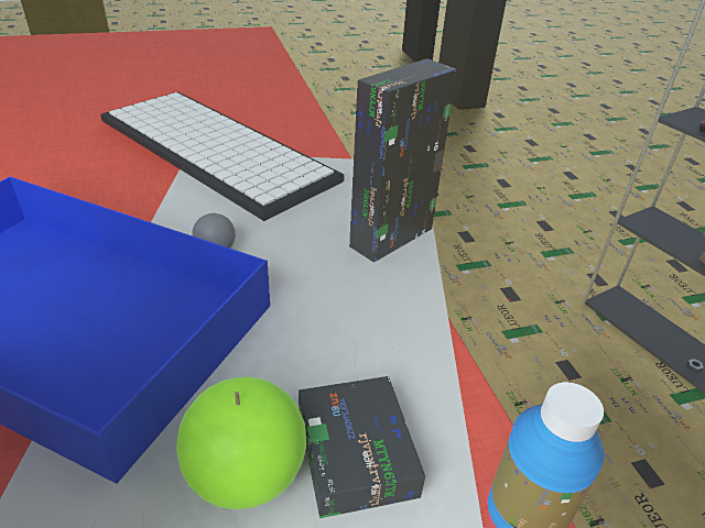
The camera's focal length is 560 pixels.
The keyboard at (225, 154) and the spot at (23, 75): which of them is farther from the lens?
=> spot at (23, 75)
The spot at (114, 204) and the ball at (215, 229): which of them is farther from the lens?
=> spot at (114, 204)
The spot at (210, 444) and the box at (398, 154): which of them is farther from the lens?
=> box at (398, 154)
